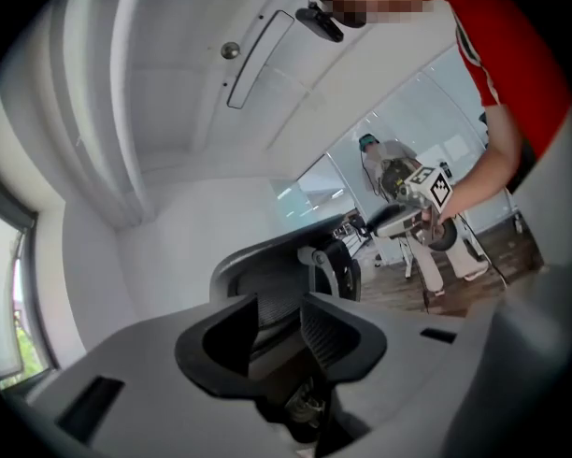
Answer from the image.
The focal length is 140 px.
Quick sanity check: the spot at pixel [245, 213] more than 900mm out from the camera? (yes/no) Yes.
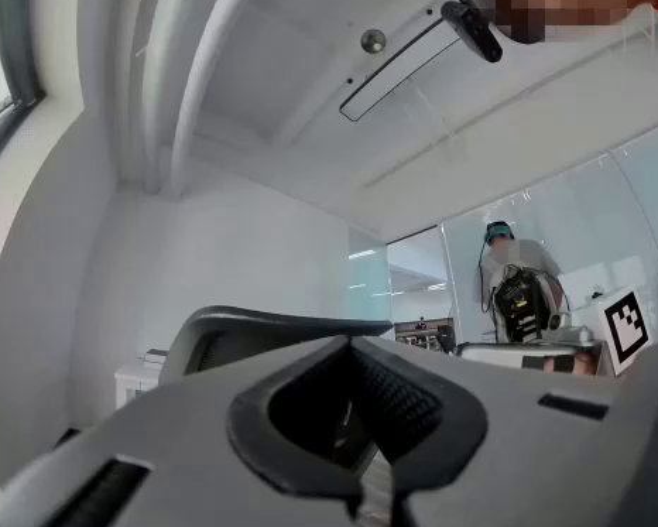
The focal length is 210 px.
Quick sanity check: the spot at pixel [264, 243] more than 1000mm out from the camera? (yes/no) Yes.
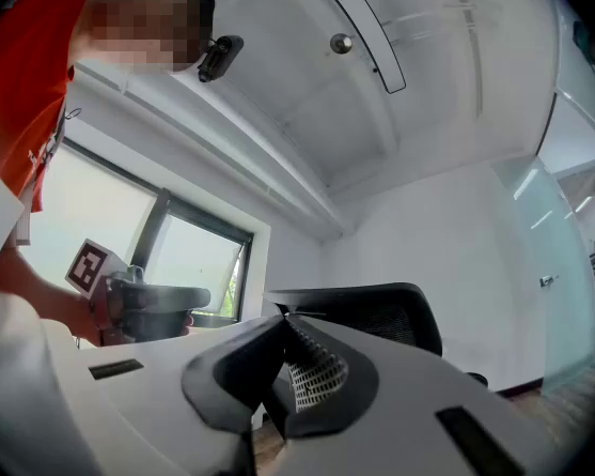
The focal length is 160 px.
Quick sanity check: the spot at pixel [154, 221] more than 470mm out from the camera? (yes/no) Yes.
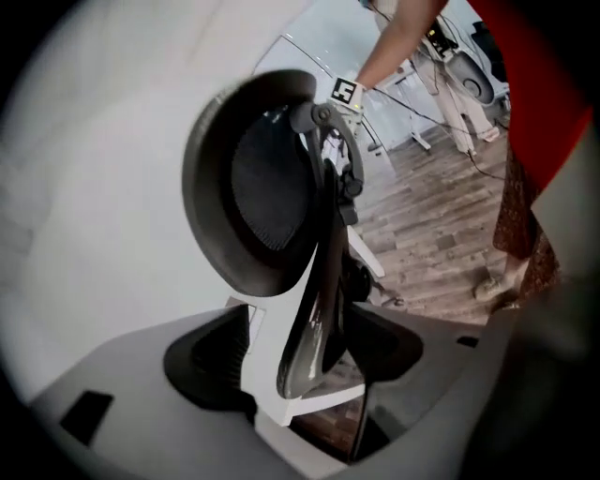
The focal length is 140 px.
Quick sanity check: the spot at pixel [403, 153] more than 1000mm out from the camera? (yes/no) Yes.
